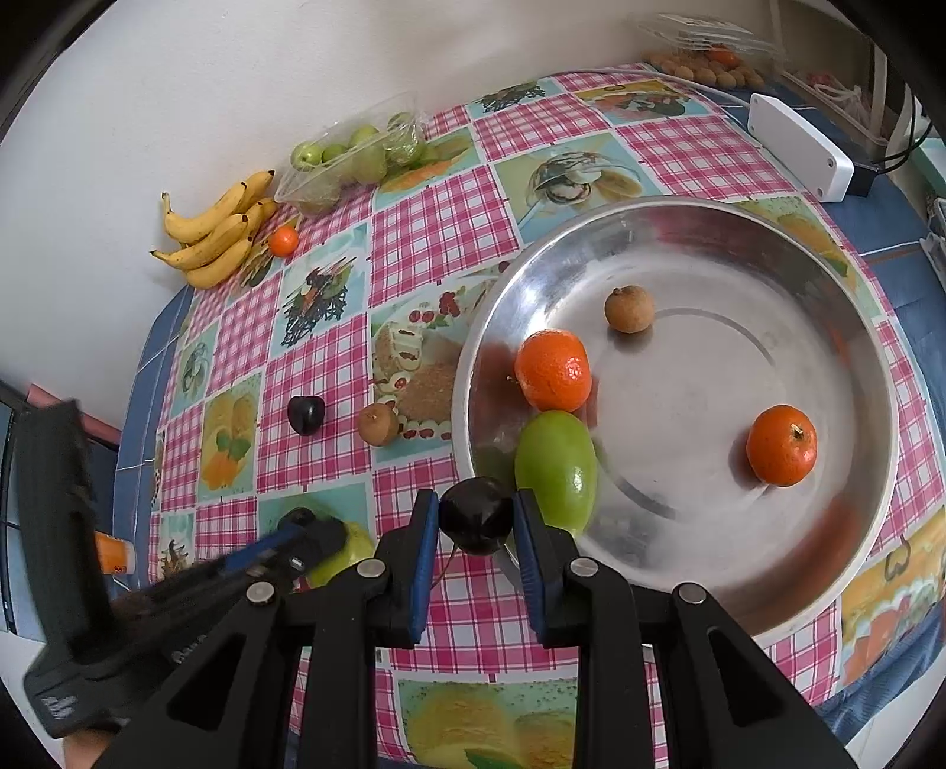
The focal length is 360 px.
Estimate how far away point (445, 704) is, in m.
0.15
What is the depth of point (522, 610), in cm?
15.7
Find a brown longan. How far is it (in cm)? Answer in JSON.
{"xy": [628, 308], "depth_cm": 16.7}
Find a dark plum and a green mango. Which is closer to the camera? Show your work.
Dark plum: pixel (476, 522), depth ≈ 11.7 cm
Green mango: pixel (556, 471), depth ≈ 14.5 cm
Depths: 11.7 < 14.5
Answer: dark plum
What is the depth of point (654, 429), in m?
0.16
